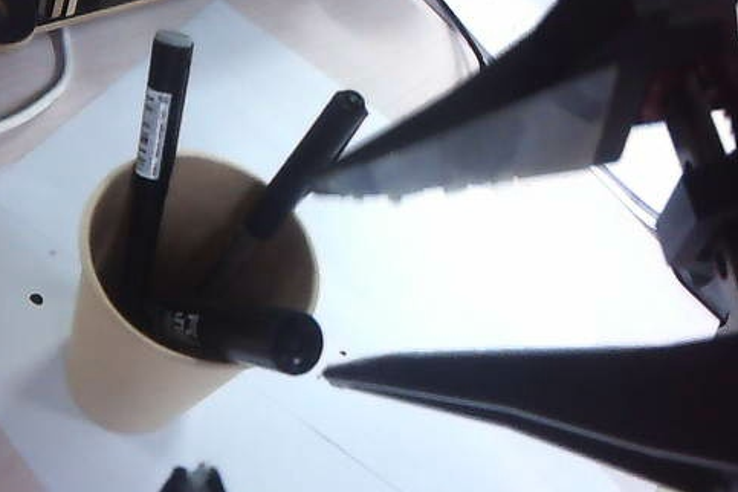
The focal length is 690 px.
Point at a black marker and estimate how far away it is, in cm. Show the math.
Pixel: (170, 48)
Opposite edges: (132, 173), (168, 179)
Size in pixels = √((168 - 132)² + (179 - 173)²) = 36 px
Real size ≈ 1.1 cm
Distance from the camera = focal length · real size / size in pixels = 690 · 1.1 / 36 = 21.1 cm
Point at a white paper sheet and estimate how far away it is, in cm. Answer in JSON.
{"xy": [350, 483], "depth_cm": 28.8}
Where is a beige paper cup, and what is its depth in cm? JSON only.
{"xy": [133, 384], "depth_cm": 20.8}
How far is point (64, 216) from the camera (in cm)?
30.4
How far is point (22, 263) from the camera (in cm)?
28.4
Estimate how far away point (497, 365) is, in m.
0.128
